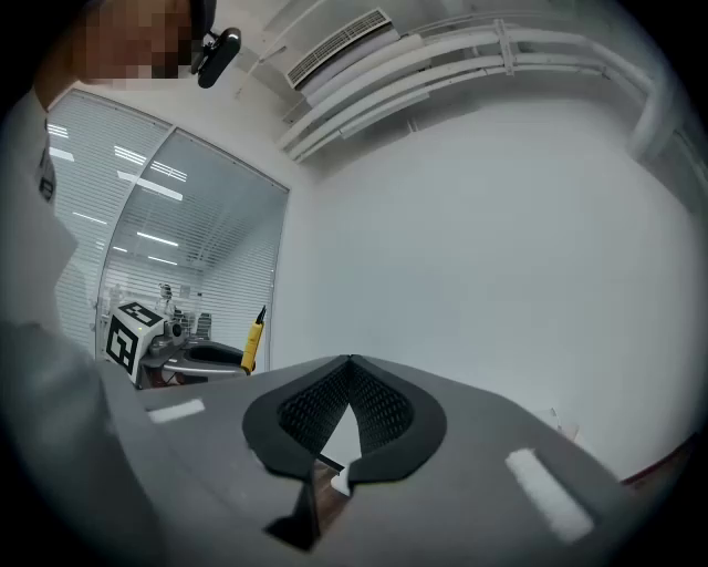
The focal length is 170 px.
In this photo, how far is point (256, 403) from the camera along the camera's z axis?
1.91 inches

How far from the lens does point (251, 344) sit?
175 mm

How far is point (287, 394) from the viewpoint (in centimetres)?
5.6

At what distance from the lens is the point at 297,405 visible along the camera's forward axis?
0.189 ft

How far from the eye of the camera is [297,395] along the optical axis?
5.7 centimetres

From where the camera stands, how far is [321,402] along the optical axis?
7.2 cm

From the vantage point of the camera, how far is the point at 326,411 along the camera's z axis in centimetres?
7.7

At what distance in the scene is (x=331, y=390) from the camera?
7.9 centimetres
